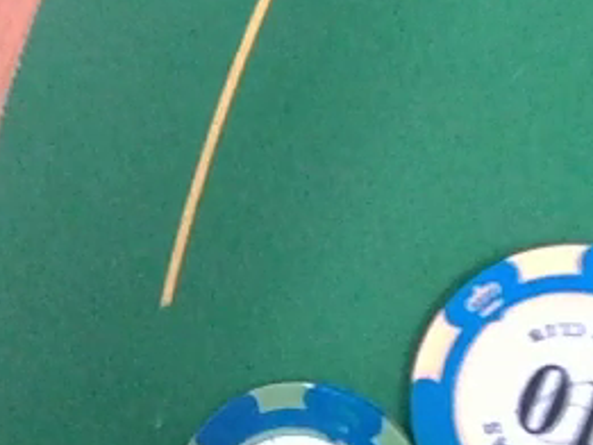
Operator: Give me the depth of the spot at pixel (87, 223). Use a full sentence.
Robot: The spot at pixel (87, 223) has a depth from the camera of 14.1 centimetres.
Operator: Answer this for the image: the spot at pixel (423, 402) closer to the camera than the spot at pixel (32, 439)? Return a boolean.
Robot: True
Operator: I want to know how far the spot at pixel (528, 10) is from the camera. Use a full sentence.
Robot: The camera is separated from the spot at pixel (528, 10) by 11.7 centimetres.
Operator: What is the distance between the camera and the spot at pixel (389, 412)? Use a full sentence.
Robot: The distance from the camera to the spot at pixel (389, 412) is 11.7 centimetres.
